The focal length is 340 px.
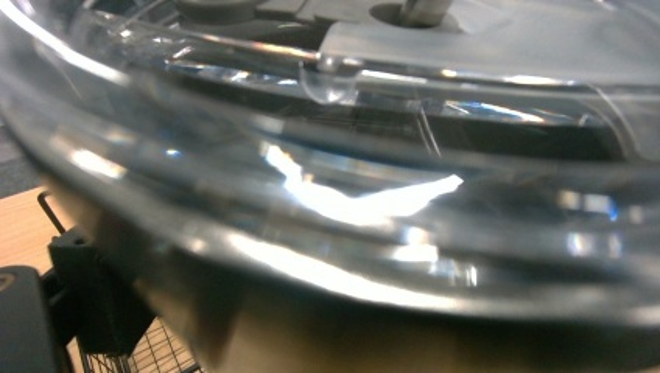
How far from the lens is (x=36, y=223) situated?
35.4 cm

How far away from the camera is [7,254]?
0.323 m

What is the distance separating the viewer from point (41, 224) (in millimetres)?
352
